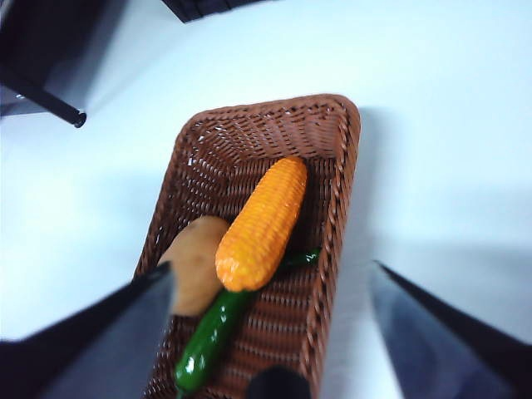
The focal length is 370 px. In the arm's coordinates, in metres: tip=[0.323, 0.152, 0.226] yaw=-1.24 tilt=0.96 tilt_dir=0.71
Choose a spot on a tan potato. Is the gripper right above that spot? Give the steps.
Tan potato: at (191, 253)
Going straight down, the gripper lands at: (397, 352)
Offset right in the picture ~ -0.145 m
Offset up in the picture ~ 0.077 m
Picture right, in the arm's axes = (cos(yaw), sin(yaw)) = (cos(-1.24), sin(-1.24)) = (0.325, -0.946)
Picture up, in the arm's axes = (-sin(yaw), cos(yaw)) = (0.946, 0.325)
Move = offset right * picture right + offset up * picture up = -0.145 * (0.325, -0.946) + 0.077 * (0.946, 0.325) = (0.026, 0.162) m
New position = tip + move = (0.323, 0.152) + (0.026, 0.162) = (0.349, 0.314) m
Distance to move = sqrt(0.026**2 + 0.162**2) = 0.164 m
Lined up (within 0.02 m)? 0.164 >= 0.02, so no
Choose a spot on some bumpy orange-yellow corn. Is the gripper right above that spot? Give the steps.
Bumpy orange-yellow corn: at (250, 253)
Going straight down, the gripper lands at: (397, 352)
Offset right in the picture ~ -0.081 m
Offset up in the picture ~ 0.064 m
Picture right, in the arm's axes = (cos(yaw), sin(yaw)) = (cos(-1.24), sin(-1.24)) = (0.325, -0.946)
Picture up, in the arm's axes = (-sin(yaw), cos(yaw)) = (0.946, 0.325)
Move = offset right * picture right + offset up * picture up = -0.081 * (0.325, -0.946) + 0.064 * (0.946, 0.325) = (0.034, 0.097) m
New position = tip + move = (0.323, 0.152) + (0.034, 0.097) = (0.357, 0.249) m
Distance to move = sqrt(0.034**2 + 0.097**2) = 0.103 m
Lined up (within 0.02 m)? 0.103 >= 0.02, so no
